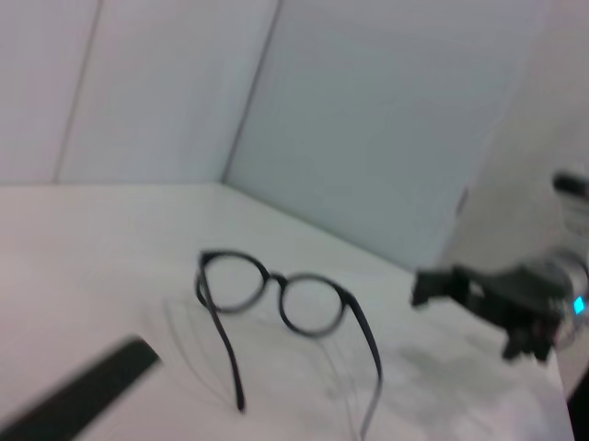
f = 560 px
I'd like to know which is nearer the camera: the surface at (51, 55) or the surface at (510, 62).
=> surface at (51, 55)
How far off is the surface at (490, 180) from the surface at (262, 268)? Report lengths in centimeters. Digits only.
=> 100.9
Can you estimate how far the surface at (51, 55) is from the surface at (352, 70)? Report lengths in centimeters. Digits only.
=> 49.1
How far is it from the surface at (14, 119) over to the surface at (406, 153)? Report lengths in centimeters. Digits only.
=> 57.0
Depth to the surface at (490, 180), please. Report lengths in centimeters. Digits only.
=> 135.2
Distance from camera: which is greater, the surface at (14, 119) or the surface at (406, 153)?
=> surface at (406, 153)
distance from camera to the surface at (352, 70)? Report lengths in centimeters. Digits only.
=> 90.7
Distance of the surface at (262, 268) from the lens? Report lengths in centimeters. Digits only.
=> 49.0
